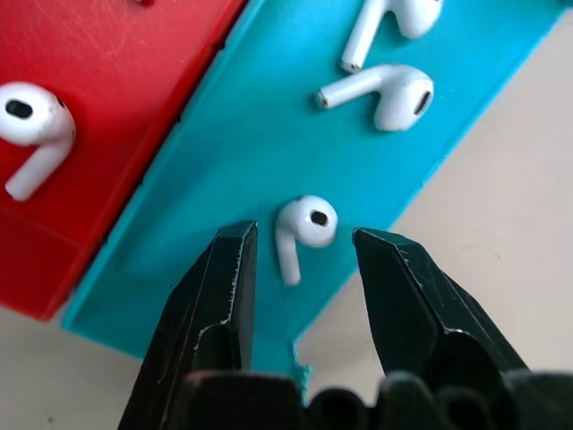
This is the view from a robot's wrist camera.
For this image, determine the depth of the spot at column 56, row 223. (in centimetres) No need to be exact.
From the viewpoint of this photo, the spot at column 56, row 223 is 10 cm away.
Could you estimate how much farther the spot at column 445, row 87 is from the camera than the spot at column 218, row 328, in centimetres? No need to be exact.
The spot at column 445, row 87 is more remote from the camera than the spot at column 218, row 328 by 4 cm.
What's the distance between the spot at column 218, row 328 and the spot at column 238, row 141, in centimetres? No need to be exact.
The distance separating the spot at column 218, row 328 and the spot at column 238, row 141 is roughly 5 cm.
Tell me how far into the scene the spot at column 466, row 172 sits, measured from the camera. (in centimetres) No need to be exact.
Along the camera's viewing axis, the spot at column 466, row 172 is 11 cm out.
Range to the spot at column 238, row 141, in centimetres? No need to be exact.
The estimated depth of the spot at column 238, row 141 from the camera is 10 cm.
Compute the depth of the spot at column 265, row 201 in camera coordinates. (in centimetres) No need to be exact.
The camera is separated from the spot at column 265, row 201 by 11 cm.
